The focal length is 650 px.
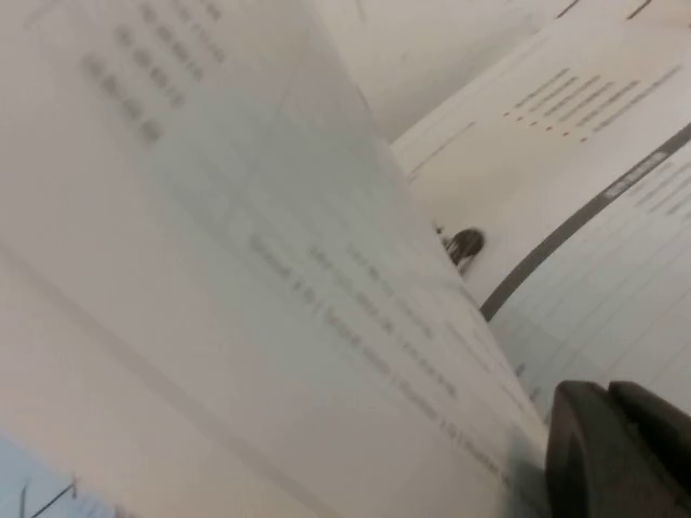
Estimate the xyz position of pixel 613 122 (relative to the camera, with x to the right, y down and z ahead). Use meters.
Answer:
(0.121, -0.065, 0.293)

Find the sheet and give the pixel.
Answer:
[216,270]

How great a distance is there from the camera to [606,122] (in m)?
0.296

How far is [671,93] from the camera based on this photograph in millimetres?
288

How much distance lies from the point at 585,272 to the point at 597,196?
4.0 cm

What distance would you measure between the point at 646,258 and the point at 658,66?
0.427 feet

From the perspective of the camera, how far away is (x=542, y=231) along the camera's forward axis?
26.7 cm

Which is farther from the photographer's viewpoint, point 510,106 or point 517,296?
point 510,106

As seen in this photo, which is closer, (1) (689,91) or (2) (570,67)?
(1) (689,91)

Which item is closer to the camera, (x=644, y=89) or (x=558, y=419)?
(x=558, y=419)

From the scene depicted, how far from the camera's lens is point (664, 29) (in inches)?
13.03

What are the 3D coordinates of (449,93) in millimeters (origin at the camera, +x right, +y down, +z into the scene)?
(64, -104, 388)

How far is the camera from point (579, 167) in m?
0.281

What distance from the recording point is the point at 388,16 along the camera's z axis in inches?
14.05

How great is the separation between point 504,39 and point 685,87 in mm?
123

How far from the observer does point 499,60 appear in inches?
15.25

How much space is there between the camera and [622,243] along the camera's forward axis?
9.39 inches

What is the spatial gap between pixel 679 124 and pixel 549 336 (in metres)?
0.111
